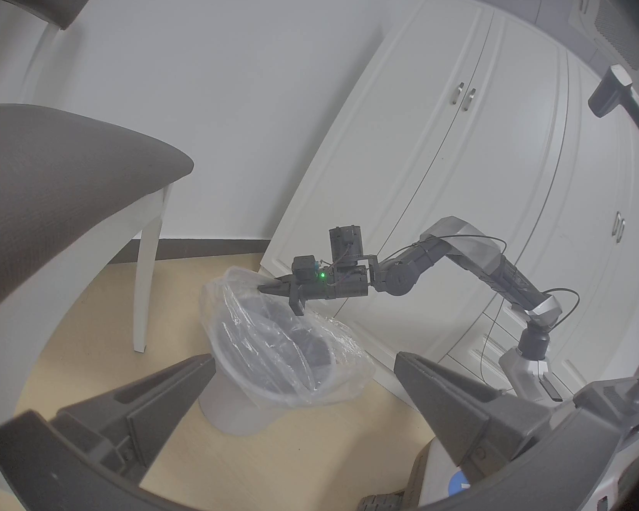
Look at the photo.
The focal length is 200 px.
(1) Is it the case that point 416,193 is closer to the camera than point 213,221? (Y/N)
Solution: Y
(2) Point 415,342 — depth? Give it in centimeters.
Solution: About 62.8 cm from the camera.
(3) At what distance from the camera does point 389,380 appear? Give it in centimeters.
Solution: About 68.0 cm.
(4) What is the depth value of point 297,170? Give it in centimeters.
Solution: Around 103.1 cm.
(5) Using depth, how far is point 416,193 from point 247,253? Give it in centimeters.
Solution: They're about 87.8 cm apart.
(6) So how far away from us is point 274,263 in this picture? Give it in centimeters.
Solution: 83.0 cm or so.
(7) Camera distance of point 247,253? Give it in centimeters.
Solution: Its depth is about 107.2 cm.
